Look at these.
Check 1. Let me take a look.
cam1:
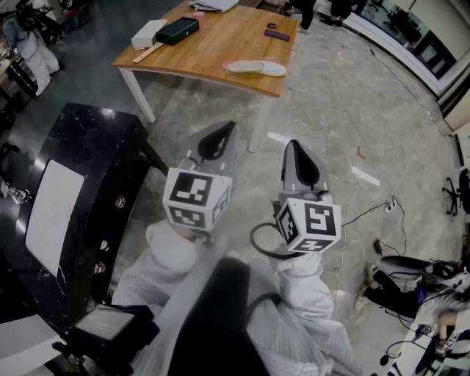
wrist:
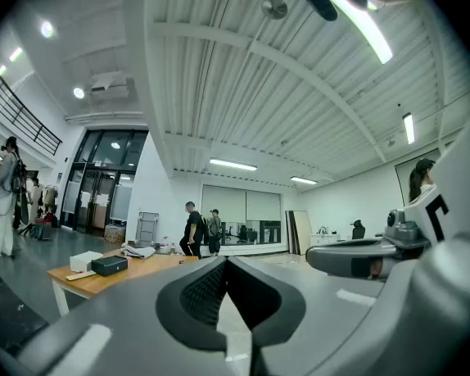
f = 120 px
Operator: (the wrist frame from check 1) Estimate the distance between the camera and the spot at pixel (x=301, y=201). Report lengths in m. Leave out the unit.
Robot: 5.36
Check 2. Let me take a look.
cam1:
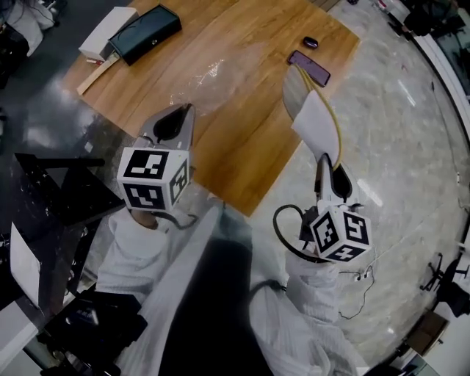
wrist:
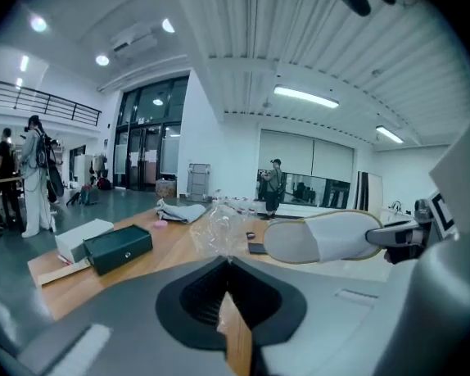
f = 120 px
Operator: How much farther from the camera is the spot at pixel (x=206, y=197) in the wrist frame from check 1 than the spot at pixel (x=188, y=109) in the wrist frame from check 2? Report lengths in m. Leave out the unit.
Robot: 0.91
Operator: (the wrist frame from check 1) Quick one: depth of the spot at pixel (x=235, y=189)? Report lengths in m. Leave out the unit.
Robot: 4.65
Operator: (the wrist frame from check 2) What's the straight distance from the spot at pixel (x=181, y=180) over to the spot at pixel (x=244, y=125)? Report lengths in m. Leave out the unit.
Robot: 2.38
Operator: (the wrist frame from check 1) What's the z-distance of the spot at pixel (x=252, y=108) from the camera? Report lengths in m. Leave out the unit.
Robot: 1.76
